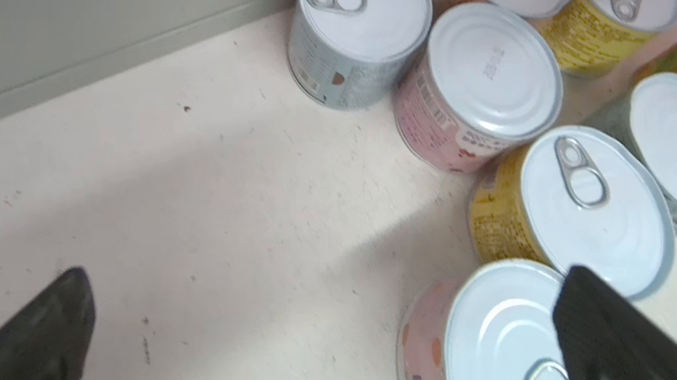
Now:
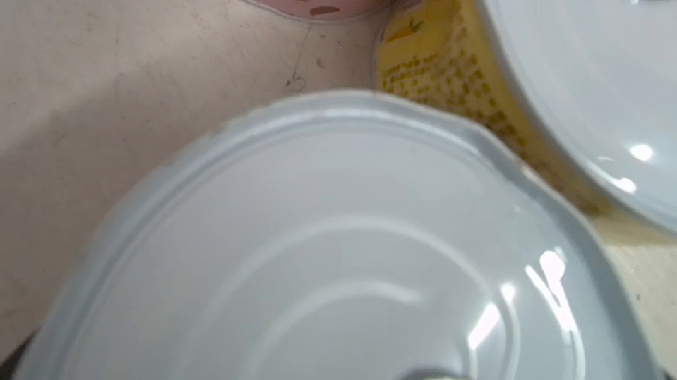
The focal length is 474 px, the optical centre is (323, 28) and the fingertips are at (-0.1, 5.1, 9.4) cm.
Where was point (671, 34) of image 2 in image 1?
[592, 222]
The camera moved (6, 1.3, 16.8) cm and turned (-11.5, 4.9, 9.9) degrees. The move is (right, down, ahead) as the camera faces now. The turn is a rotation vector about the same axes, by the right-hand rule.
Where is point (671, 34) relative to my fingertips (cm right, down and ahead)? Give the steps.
In image 1: (592, 222)
Lens distortion: small
With the camera's turn undone = (592, 222) rotated by (11.5, -4.9, -9.9) degrees = (548, 72)
Shift in x = 548 - 671 = -123 px
Pixels from centre = 548 - 323 = 225 px
Depth = (focal length * move right - pixels from centre * move ahead) / shift = (474 * 6 - 225 * 16.8) / (-123) = (2844 - 3780) / (-123) = -936 / (-123) = 7.6 cm
Right of the camera = (x - centre x) * depth / focal length = (671 - 323) * 7.6 / 474 = 5.6 cm
Down from the camera = (y - centre y) * depth / focal length = (34 - 28) * 7.6 / 474 = 0.1 cm
From the fingertips = (right, down, depth) - fingertips = (5.6, 0.1, 7.6) - (-0.1, 5.1, 9.4) = (5.7, -5.0, -1.8) cm
Is that point where the fingertips would close? no
